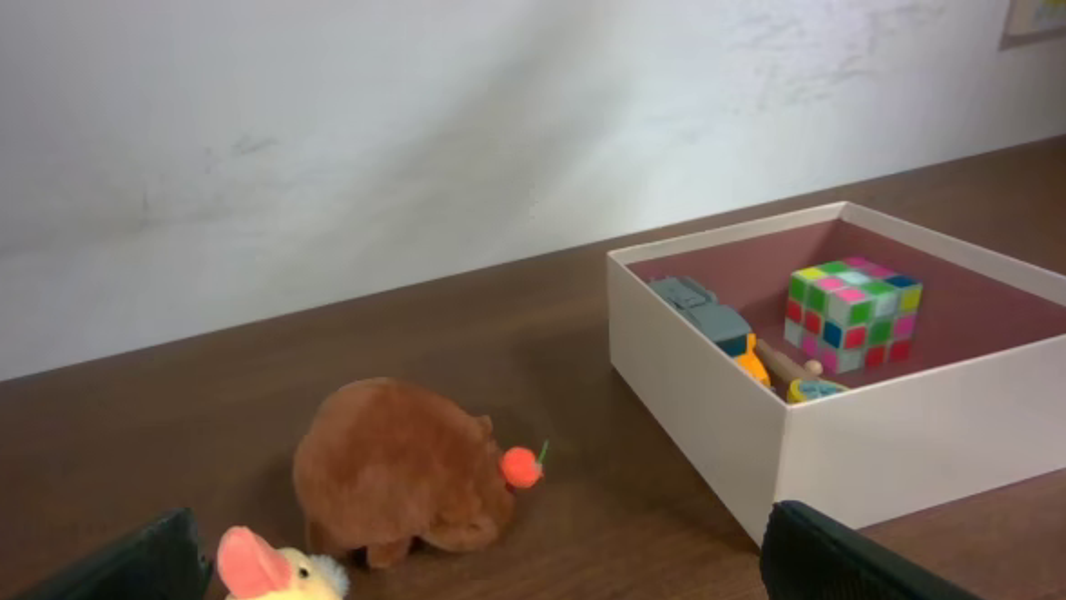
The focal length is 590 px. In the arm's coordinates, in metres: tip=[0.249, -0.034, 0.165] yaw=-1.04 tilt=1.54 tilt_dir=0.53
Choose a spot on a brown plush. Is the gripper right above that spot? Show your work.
Brown plush: at (397, 455)
Where the gripper would land: below the picture
Offset right in the picture ≈ -0.059 m
Offset up in the picture ≈ 0.153 m
Picture right, in the arm's axes = (cos(yaw), sin(yaw)) = (cos(-1.04), sin(-1.04)) = (0.506, -0.862)
Picture up, in the arm's axes = (-sin(yaw), cos(yaw)) = (0.862, 0.506)
Move = offset right · picture right + offset up · picture up = -0.059 · (0.506, -0.862) + 0.153 · (0.862, 0.506) = (0.102, 0.128) m
New position = tip + move = (0.249, -0.034) + (0.102, 0.128) = (0.351, 0.094) m
Distance to move = √(0.102² + 0.128²) = 0.164 m
Lined up (within 0.02 m)? 0.164 ≥ 0.02, so no
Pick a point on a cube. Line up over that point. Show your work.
Cube: at (852, 300)
Where the gripper would land: below the picture
Offset right in the picture ≈ 0.221 m
Offset up in the picture ≈ 0.274 m
Picture right, in the arm's axes = (cos(yaw), sin(yaw)) = (cos(-1.04), sin(-1.04)) = (0.506, -0.862)
Picture up, in the arm's axes = (-sin(yaw), cos(yaw)) = (0.862, 0.506)
Move = offset right · picture right + offset up · picture up = 0.221 · (0.506, -0.862) + 0.274 · (0.862, 0.506) = (0.348, -0.052) m
New position = tip + move = (0.249, -0.034) + (0.348, -0.052) = (0.597, -0.086) m
Distance to move = √(0.348² + (-0.052)²) = 0.352 m
Lined up already (within 0.02 m)? 0.352 ≥ 0.02, so no
